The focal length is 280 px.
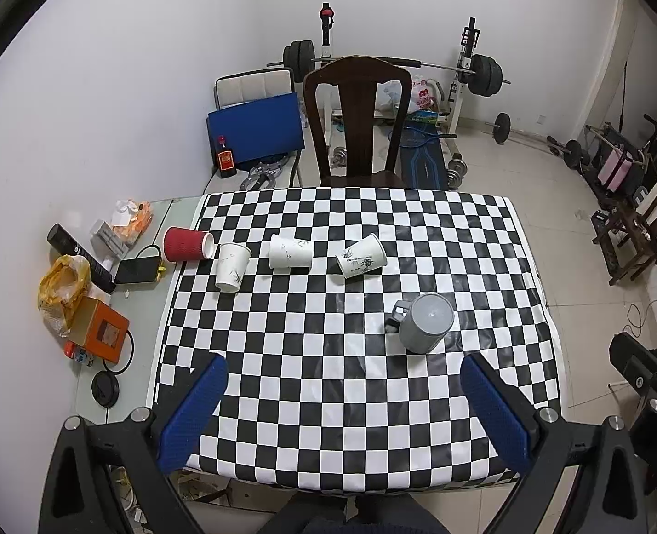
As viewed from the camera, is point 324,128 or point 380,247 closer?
point 380,247

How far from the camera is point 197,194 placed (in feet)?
3.81

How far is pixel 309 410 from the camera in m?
0.45

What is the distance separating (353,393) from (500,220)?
56.7 cm

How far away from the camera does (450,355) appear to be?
48.0cm

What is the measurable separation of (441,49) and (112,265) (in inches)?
94.98

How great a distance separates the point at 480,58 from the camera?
52.56 inches

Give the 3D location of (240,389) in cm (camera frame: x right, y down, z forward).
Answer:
(-16.5, 22.5, 47.3)

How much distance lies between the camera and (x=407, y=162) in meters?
1.66

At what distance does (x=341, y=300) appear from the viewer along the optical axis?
21.93 inches

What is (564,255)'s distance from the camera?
141.2 centimetres

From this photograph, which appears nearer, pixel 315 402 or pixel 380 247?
pixel 315 402

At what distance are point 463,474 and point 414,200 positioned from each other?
2.061 ft

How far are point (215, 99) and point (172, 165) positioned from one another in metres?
0.50

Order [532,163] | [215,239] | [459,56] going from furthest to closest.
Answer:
[532,163]
[459,56]
[215,239]

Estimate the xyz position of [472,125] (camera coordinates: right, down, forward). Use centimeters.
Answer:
(131.4, -132.4, 214.8)

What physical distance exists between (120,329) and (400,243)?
68.7 cm

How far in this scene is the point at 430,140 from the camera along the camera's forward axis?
5.683 ft

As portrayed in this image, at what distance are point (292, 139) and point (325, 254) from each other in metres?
0.87

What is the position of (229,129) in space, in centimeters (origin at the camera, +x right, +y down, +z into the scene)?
(-47.0, -64.5, 116.4)

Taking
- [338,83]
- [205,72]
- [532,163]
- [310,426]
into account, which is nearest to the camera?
[310,426]

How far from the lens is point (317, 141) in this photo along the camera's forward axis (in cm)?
108.5
